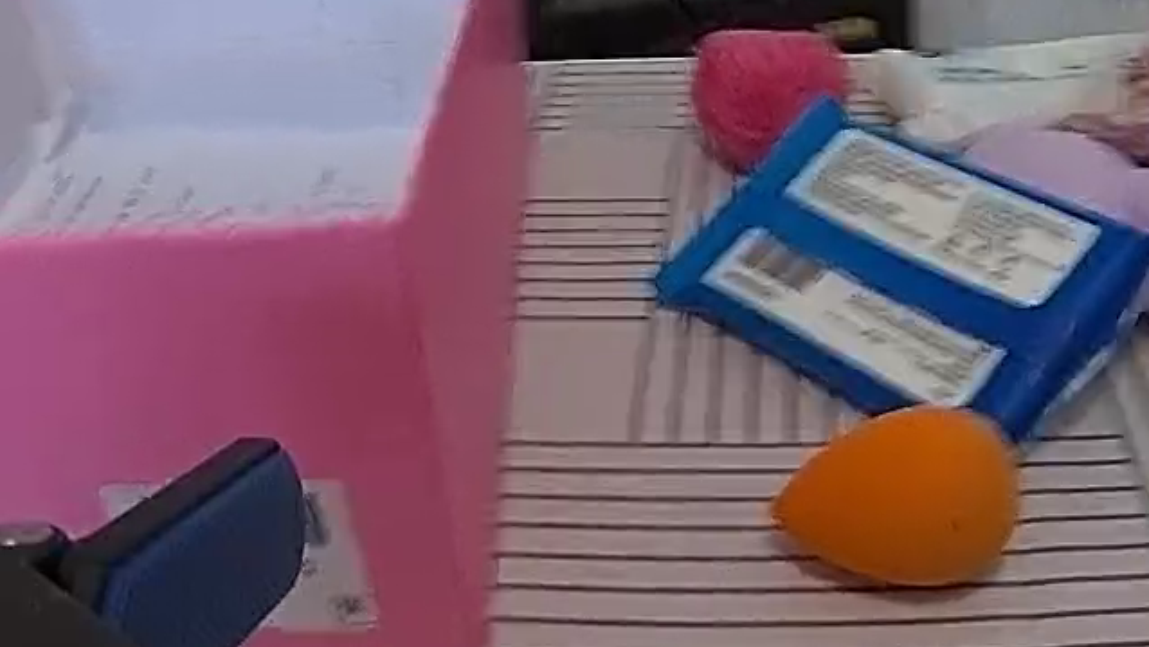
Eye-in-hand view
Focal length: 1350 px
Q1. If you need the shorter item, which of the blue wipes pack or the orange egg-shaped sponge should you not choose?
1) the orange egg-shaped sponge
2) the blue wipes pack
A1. 2

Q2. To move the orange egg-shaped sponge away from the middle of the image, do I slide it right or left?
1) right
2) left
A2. 1

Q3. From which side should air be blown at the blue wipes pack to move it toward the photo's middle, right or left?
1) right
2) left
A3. 1

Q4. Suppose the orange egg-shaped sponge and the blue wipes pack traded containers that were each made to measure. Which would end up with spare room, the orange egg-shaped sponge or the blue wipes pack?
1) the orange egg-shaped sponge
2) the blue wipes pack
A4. 1

